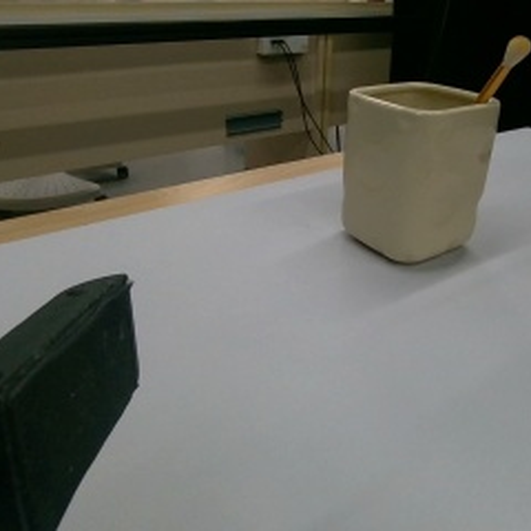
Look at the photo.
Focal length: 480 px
the cream cup at <414, 169> breadth: 96 mm
the cream cup at <414, 169> camera distance: 296 mm
